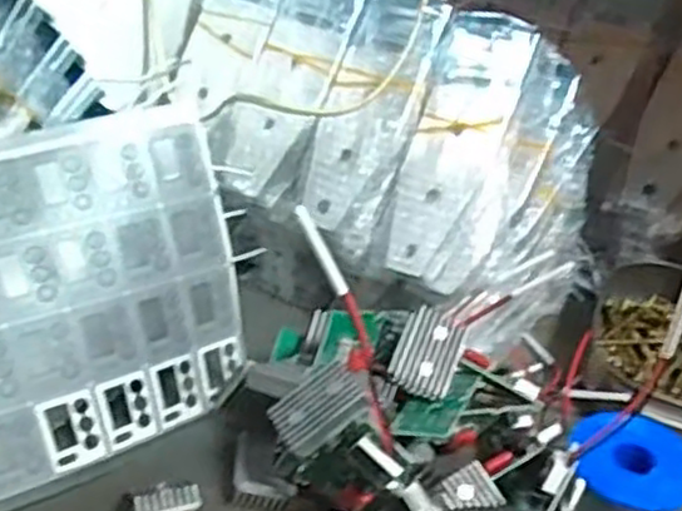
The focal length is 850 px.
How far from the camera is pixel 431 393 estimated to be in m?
0.453

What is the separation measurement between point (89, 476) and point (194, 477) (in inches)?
2.59

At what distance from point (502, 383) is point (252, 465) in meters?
0.150

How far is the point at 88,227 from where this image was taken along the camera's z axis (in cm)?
45.4

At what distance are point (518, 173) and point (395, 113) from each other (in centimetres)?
8.4

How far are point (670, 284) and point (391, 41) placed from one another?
0.266 metres

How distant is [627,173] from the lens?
593 millimetres

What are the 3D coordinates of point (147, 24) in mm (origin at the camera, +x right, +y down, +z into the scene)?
(-135, -159, 617)

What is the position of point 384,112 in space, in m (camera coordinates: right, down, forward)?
(0.026, -0.086, 0.526)

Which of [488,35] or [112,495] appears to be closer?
[112,495]

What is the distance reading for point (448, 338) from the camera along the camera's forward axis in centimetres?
46.2

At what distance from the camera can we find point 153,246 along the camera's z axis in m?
0.465

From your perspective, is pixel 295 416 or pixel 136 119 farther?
pixel 136 119

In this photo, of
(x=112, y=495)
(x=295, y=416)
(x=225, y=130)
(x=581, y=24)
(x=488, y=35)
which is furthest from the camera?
(x=581, y=24)

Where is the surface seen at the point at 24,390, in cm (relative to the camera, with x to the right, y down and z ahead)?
(-15.9, 6.8, 42.4)

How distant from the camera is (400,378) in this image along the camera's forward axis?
0.452m

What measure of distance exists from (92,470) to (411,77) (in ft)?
0.959

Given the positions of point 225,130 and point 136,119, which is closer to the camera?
point 136,119

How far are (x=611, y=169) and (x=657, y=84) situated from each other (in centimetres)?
6.7

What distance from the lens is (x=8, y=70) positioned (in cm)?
48.2

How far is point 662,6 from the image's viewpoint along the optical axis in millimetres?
624

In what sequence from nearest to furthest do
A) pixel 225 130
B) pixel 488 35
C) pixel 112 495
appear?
pixel 112 495 < pixel 488 35 < pixel 225 130

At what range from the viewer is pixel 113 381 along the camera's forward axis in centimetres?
45.0
